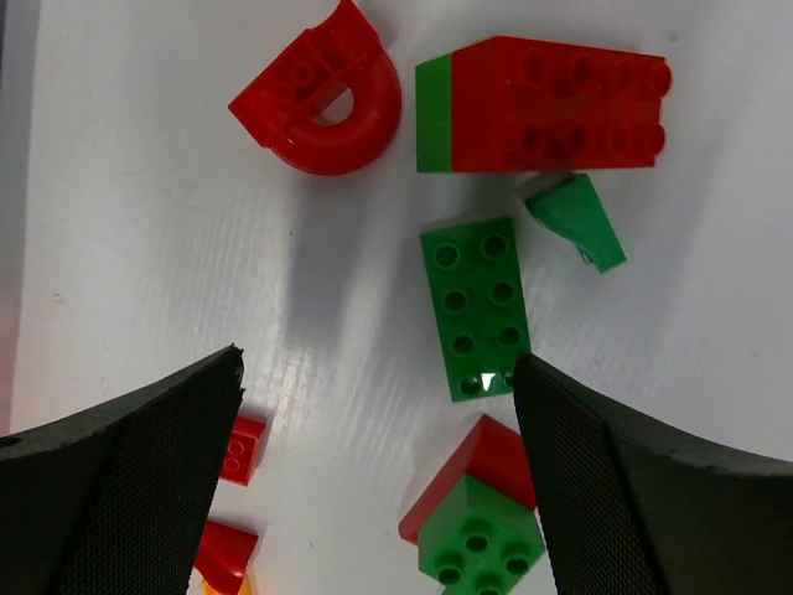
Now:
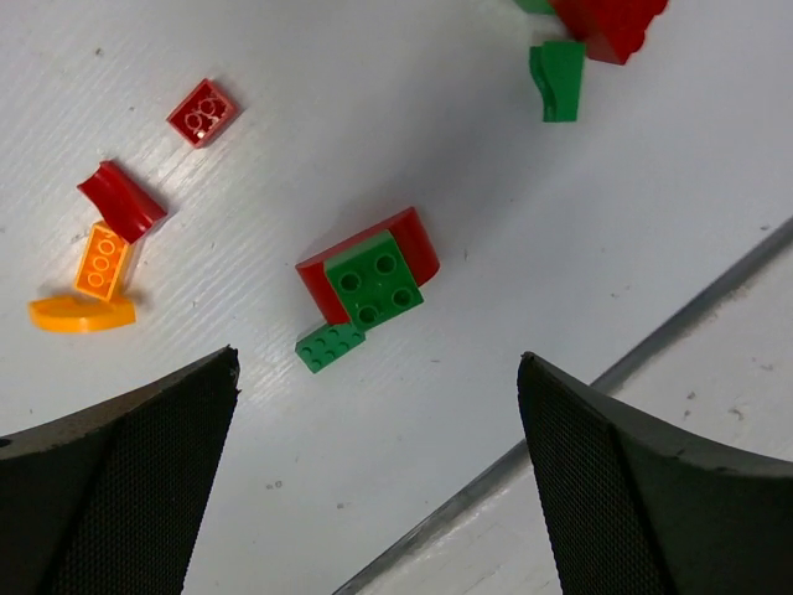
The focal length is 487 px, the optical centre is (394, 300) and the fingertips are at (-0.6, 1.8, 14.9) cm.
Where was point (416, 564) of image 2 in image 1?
out of view
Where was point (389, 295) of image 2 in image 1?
[501, 564]
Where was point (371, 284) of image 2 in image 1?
[476, 562]
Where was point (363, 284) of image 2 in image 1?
[466, 569]
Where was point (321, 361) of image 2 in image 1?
out of view
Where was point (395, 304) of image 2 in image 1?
[510, 574]
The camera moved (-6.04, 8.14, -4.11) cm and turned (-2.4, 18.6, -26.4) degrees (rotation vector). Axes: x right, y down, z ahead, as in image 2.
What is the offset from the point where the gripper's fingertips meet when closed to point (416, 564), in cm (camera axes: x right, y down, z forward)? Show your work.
Same point in image 1: out of view, so can't triangulate
Depth ≈ 29.8 cm
Right of the camera ≈ 1.4 cm
Down from the camera ≈ 16.3 cm
From the fingertips = (right, down, depth) − fingertips = (1.4, 16.3, 29.8) − (-0.6, 1.8, 14.9) = (2.0, 14.5, 14.9) cm
Between the fingers? no
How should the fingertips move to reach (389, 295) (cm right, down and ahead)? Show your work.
Same point in image 1: (501, 564)
Lens distortion: small
Without the rotation = (501, 564) rotated by (2.4, -18.6, 26.4) degrees = (222, 528)
Parallax in y = 528 − 295 = 233 px
Pixels from centre = 528 − 300 = 228 px
Depth = (focal length × move down − pixels from centre × move ahead) / parallax = (487 × 8.14 − 228 × (-4.11)) / 233 = (3964.18 − (-937.08)) / 233 = 4901.26 / 233 = 21.0 cm
Right of the camera = (x − centre x) × depth / focal length = (389 − 394) × 21.0 / 487 = -0.2 cm
Down from the camera = (y − centre y) × depth / focal length = (295 − 300) × 21.0 / 487 = -0.2 cm
From the fingertips = (right, down, depth) − fingertips = (-0.2, -0.2, 21.0) − (-0.6, 1.8, 14.9) = (0.4, -2.0, 6.1) cm
Between the fingers? no
